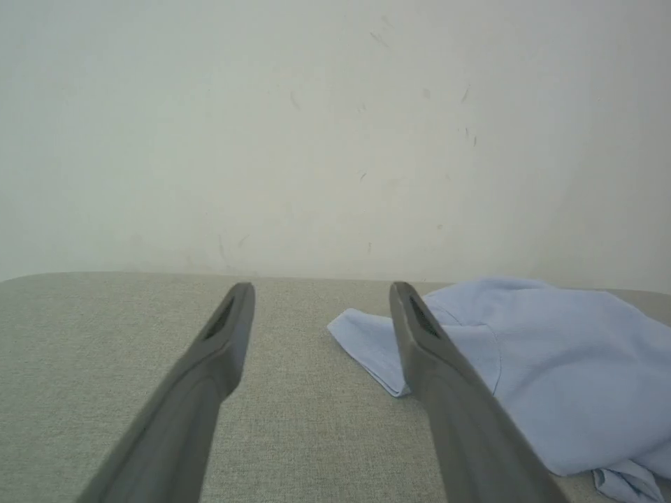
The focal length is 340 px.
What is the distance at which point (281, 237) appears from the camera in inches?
24.31

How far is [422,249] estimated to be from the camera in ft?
2.160

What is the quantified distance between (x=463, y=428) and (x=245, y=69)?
54.5cm

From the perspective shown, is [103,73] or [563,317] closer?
[563,317]

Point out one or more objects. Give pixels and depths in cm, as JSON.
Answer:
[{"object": "garment", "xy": [588, 377], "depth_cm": 25.0}]

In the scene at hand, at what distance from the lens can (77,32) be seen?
450 mm

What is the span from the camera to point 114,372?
0.282 m

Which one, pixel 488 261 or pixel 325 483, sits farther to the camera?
pixel 488 261

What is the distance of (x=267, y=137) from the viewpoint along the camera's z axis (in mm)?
539

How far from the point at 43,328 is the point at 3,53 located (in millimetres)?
413

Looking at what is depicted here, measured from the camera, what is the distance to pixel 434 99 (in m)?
0.538

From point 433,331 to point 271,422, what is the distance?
0.664ft

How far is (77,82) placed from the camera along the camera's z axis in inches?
18.79

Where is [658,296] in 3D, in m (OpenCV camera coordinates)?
(0.526, 0.074, 0.550)

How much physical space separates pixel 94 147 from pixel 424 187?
0.534 m

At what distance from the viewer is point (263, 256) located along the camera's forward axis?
0.631 meters

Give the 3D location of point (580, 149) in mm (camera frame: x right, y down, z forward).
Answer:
(431, -179, 600)

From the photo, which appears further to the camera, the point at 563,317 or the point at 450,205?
the point at 450,205
